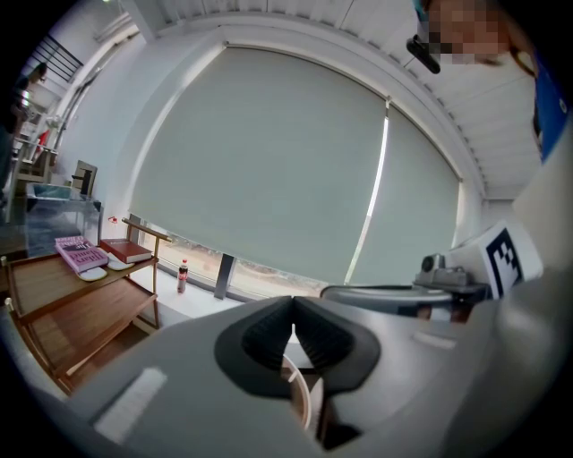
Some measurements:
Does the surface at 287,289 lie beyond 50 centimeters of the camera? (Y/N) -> Y
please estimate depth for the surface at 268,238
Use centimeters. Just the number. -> 80.1
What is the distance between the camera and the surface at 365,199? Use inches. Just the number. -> 34.8
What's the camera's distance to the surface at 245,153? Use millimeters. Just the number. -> 746
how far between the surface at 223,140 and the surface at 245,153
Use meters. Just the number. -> 0.181
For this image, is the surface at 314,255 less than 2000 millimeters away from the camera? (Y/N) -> Y
